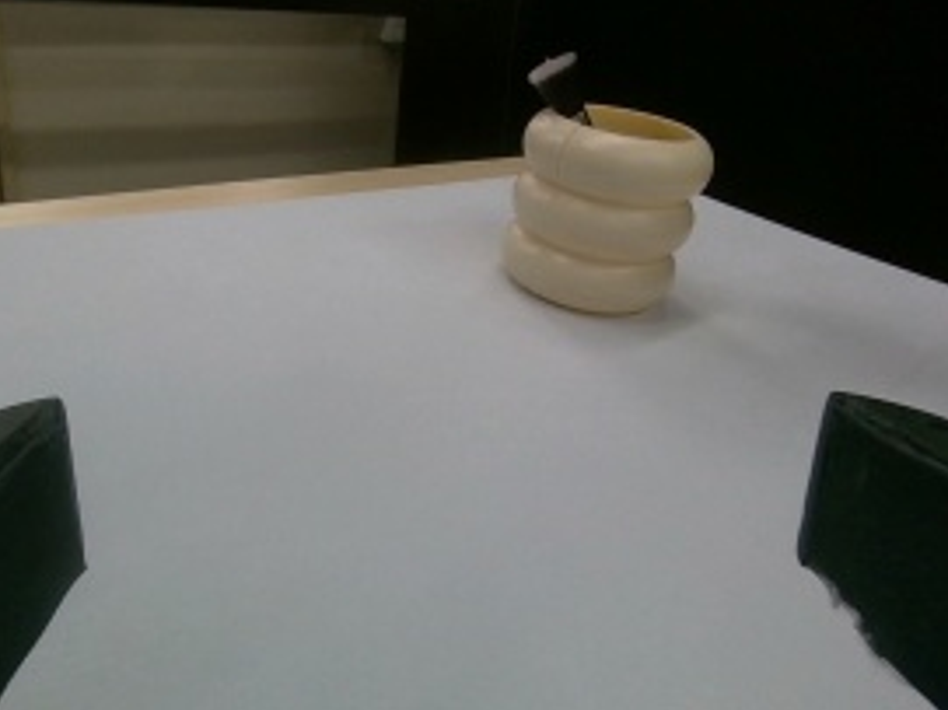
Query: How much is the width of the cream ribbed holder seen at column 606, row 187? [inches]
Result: 3.8 in
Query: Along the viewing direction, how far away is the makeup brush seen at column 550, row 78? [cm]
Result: 39.7 cm
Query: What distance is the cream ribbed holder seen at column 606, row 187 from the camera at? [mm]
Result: 389 mm
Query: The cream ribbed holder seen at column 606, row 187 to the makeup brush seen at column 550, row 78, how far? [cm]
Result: 6.5 cm
